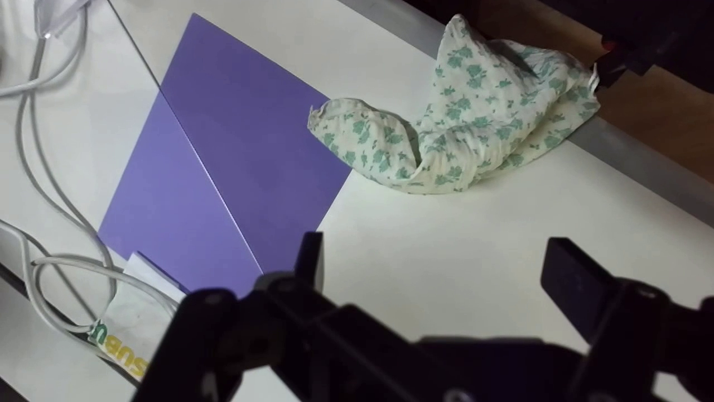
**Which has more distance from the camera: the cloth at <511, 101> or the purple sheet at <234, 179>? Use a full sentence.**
Of the purple sheet at <234, 179> and the cloth at <511, 101>, the one sitting further away is the purple sheet.

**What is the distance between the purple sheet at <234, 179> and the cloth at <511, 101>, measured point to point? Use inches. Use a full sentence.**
The segment joining the purple sheet at <234, 179> and the cloth at <511, 101> has a length of 12.7in.

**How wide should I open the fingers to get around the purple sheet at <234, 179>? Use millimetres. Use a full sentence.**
The real-world width of the purple sheet at <234, 179> is close to 256mm.

